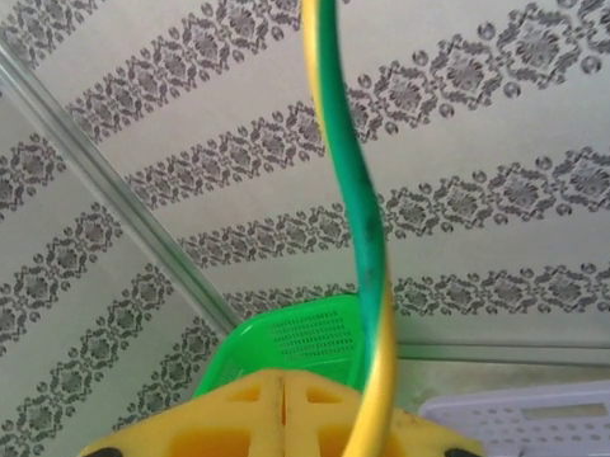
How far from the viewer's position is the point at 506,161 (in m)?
0.47

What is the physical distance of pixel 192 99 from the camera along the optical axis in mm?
599

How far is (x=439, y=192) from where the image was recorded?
1.744 ft

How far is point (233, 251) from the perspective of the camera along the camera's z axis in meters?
0.79

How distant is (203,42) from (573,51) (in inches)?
14.01

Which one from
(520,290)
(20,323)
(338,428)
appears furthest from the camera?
(20,323)

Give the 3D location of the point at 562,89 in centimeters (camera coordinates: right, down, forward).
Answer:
(20.8, -11.3, 40.6)

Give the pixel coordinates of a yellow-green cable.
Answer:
(366, 226)

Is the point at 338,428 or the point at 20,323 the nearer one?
the point at 338,428

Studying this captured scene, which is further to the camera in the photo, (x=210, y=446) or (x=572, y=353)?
(x=572, y=353)

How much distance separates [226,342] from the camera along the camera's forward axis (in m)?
0.78

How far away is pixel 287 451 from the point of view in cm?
6.5

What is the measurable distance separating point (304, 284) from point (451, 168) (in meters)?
0.33

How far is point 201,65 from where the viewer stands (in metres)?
0.56

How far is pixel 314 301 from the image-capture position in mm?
725

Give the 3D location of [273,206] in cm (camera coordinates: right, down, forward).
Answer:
(-4.2, -3.0, 66.8)

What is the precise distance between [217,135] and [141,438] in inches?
22.79

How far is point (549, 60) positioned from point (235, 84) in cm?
31.5
